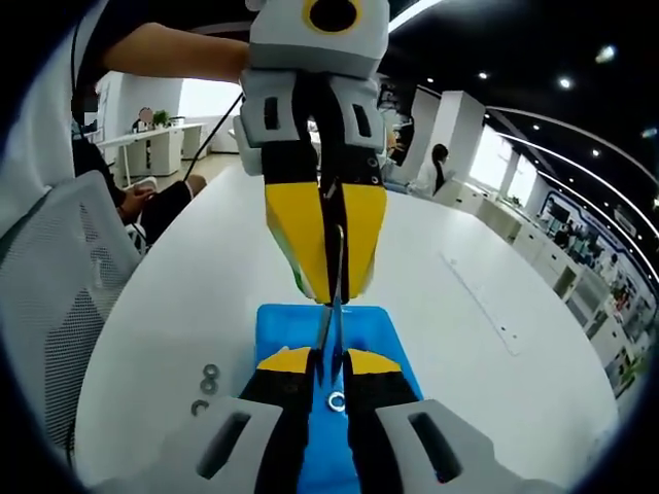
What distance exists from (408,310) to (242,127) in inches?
11.43

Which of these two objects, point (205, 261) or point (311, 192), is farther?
point (205, 261)

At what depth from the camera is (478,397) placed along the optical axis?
6.85 inches

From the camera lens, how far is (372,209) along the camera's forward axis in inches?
3.55

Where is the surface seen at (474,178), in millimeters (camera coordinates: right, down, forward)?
(3248, -1677, 3972)

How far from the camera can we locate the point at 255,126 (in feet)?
0.27

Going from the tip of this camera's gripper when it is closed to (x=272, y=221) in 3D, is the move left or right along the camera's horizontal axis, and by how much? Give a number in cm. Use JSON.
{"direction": "left", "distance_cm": 2.8}

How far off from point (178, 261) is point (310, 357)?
26.4 centimetres

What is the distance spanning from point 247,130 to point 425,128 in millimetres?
4918

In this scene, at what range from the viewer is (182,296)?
0.21 meters

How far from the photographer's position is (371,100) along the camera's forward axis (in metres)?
0.11

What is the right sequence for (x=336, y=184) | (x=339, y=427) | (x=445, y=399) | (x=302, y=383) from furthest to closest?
(x=445, y=399), (x=339, y=427), (x=336, y=184), (x=302, y=383)

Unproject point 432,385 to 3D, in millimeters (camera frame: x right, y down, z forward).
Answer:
(113, 149, 190)

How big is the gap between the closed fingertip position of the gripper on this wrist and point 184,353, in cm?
15.3

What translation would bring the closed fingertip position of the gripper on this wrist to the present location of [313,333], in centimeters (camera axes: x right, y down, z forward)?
(-2.1, 1.9, 7.8)

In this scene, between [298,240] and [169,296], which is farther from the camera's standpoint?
[169,296]

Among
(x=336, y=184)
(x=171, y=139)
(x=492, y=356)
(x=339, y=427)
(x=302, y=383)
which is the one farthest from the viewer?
(x=171, y=139)

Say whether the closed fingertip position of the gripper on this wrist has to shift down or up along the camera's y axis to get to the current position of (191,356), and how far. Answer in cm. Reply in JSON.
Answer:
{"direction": "down", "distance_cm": 3.8}

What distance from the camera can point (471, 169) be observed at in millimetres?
3676

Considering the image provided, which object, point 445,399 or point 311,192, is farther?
point 445,399

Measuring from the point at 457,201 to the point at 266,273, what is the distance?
3.90 metres

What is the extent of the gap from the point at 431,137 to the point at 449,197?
1416mm

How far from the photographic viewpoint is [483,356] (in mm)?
231

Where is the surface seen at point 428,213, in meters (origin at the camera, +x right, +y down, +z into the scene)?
(0.355, -0.141, 0.729)

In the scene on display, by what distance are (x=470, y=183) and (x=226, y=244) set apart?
5077mm

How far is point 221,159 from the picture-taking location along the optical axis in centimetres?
351.0

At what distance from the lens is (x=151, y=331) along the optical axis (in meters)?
0.16
